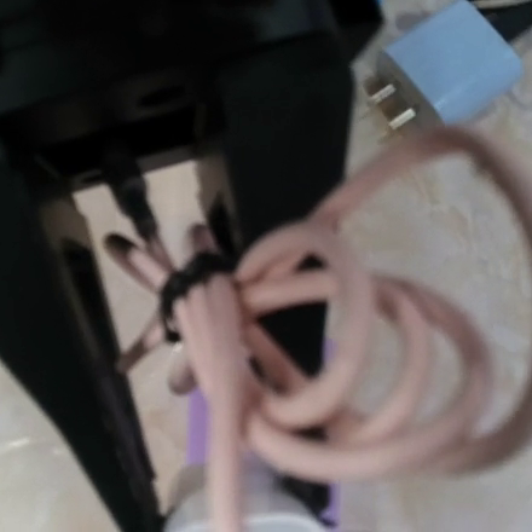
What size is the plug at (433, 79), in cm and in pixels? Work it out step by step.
Actual size ≈ 5.6 cm
Endpoints: (385, 114), (498, 33)
Apparent size = √((498 - 385)² + (114 - 33)²) = 139 px
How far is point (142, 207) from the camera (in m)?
0.107
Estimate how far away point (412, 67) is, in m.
0.227
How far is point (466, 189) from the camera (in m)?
0.242
